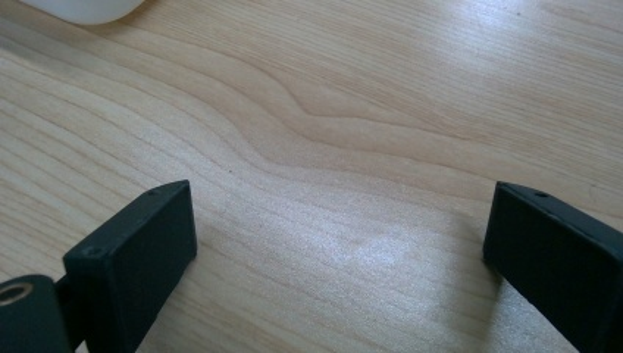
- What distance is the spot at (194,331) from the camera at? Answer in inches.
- 3.6 inches
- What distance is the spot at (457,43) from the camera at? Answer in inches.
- 5.5 inches
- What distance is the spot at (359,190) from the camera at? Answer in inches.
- 4.3 inches
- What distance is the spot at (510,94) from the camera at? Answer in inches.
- 5.0 inches
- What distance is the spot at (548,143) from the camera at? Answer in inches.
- 4.6 inches
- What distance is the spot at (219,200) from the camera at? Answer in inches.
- 4.2 inches
